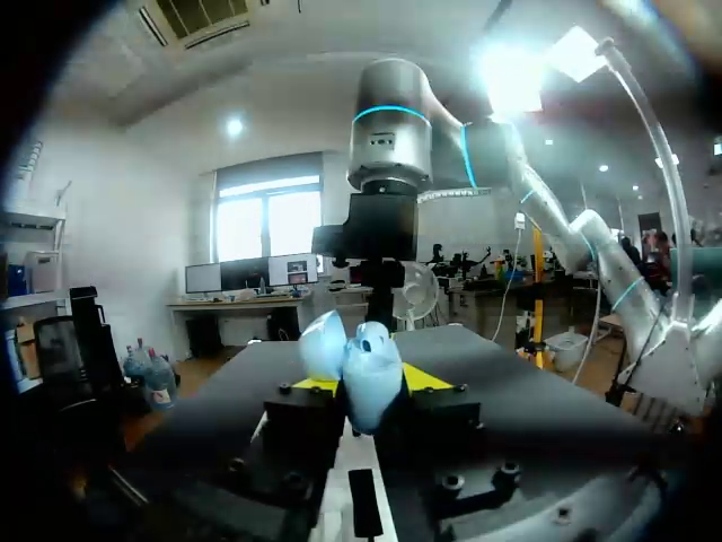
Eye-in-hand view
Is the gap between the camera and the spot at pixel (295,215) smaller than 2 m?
no
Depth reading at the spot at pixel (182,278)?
2.27 m
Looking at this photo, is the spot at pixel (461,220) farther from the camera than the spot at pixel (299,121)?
yes
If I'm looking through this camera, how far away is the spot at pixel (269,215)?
2.79 m
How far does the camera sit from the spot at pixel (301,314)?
2.09 m
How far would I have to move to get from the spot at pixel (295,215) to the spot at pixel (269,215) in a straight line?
0.36 m
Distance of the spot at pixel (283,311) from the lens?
2.17 m
